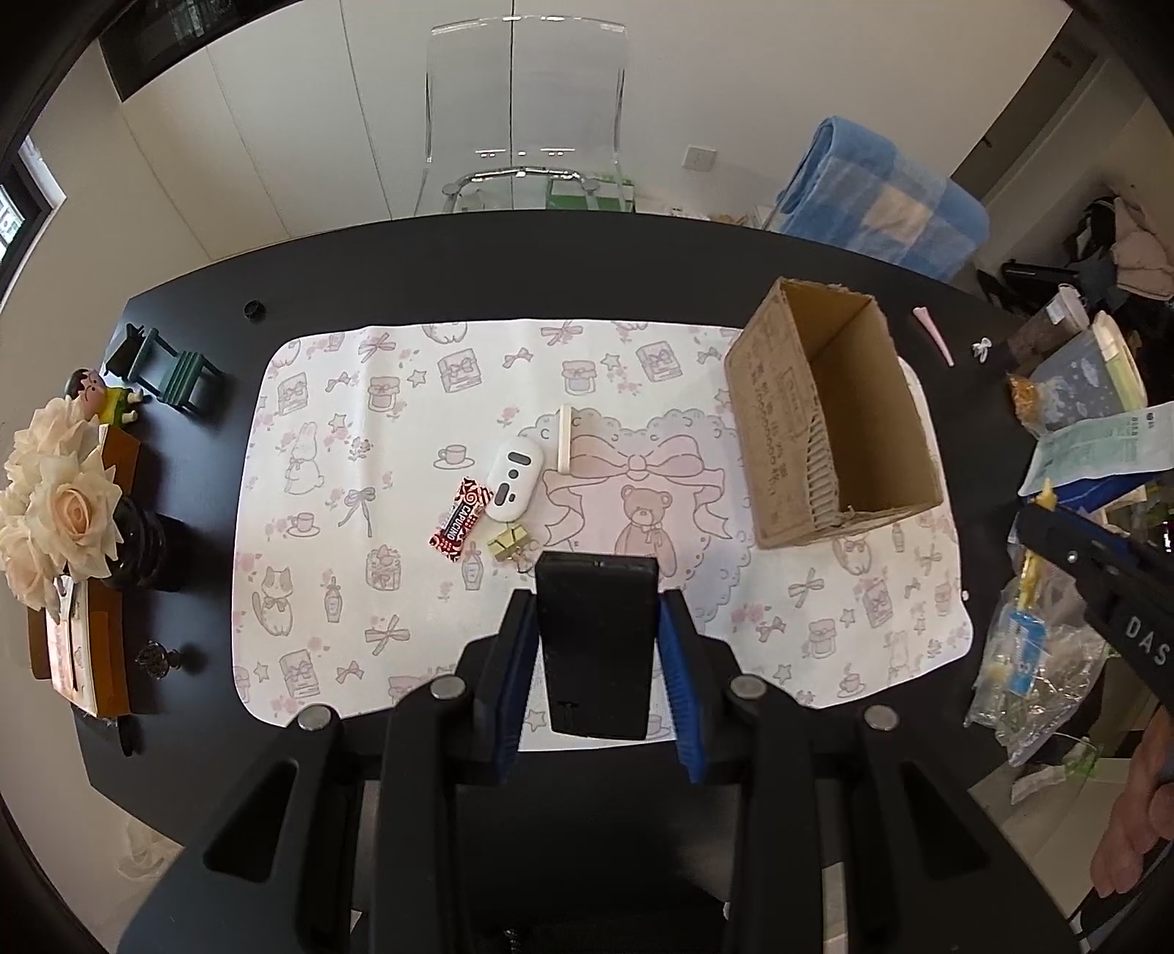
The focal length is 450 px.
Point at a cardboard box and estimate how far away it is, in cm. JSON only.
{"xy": [858, 459], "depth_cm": 36.7}
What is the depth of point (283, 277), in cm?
41.5
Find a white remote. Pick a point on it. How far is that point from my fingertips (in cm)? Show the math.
Where the fingertips would meet: at (595, 603), depth ≈ 13.1 cm
White remote: at (515, 472), depth ≈ 36.6 cm
Forward = object depth - fingertip depth = 36.6 - 13.1 = 23.5 cm
Right of the fingertips ≈ -6.6 cm
Down from the fingertips ≈ -4.6 cm
Total distance = √(forward² + right² + down²) = √(23.5² + (-6.6)² + (-4.6)²) = 24.8 cm
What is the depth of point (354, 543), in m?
0.347
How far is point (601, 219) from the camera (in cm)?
47.6
